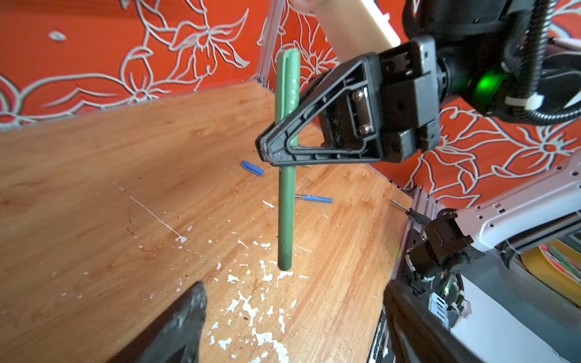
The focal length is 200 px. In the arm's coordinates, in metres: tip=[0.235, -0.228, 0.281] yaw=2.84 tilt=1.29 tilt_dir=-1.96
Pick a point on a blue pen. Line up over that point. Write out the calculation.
Blue pen: pixel (309, 198)
Going straight down, the gripper lands: below the picture
Offset right in the picture ≈ 0.124 m
Offset up in the picture ≈ 0.291 m
Picture right, in the arm's axes = (cos(yaw), sin(yaw)) = (cos(2.84), sin(2.84)) = (-0.955, 0.297)
Picture up, in the arm's axes = (-sin(yaw), cos(yaw)) = (-0.297, -0.955)
Move = offset right * picture right + offset up * picture up = 0.124 * (-0.955, 0.297) + 0.291 * (-0.297, -0.955) = (-0.205, -0.241) m
Goal = tip + move = (0.235, -0.228) + (-0.205, -0.241) = (0.030, -0.469) m
Length of the move = sqrt((-0.205)^2 + (-0.241)^2) = 0.316 m
Lined up before moving (within 0.02 m)? 0.316 >= 0.02, so no
